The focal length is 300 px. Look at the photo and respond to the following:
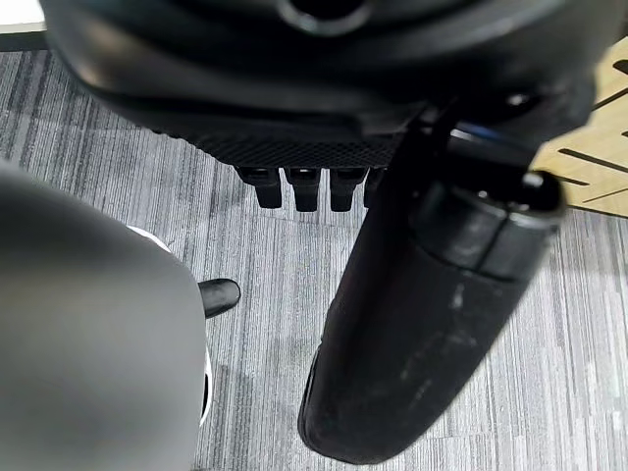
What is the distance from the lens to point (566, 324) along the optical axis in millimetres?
871

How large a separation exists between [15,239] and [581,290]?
1210 millimetres

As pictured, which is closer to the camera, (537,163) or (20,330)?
(20,330)

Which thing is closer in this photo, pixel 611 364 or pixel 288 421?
pixel 288 421

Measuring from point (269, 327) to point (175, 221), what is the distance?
0.290 m

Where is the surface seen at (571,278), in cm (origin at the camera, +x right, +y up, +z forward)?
(74.4, -8.5, 91.1)

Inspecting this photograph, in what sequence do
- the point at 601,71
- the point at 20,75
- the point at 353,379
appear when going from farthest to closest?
the point at 20,75 > the point at 601,71 > the point at 353,379

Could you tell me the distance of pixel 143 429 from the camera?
4.05 inches

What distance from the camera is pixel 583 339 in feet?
2.908

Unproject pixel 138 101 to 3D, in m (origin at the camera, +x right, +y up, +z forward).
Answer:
(-0.033, 0.026, 0.051)

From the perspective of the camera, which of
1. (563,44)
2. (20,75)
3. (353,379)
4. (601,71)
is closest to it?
(563,44)

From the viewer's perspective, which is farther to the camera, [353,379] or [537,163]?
[537,163]

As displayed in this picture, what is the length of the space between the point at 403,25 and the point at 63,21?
5.0cm

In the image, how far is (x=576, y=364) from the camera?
0.860 m

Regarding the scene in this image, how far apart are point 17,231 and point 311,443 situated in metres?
0.108

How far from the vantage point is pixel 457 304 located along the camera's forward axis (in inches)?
2.01

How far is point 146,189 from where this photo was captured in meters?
0.593

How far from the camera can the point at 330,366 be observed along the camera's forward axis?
7.0 centimetres

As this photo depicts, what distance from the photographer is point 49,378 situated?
8.1 cm

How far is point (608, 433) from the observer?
33.99 inches

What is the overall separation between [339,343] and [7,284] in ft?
0.301

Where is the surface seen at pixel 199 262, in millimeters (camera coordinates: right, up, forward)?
(-263, -25, 601)

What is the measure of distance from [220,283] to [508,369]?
0.752 meters
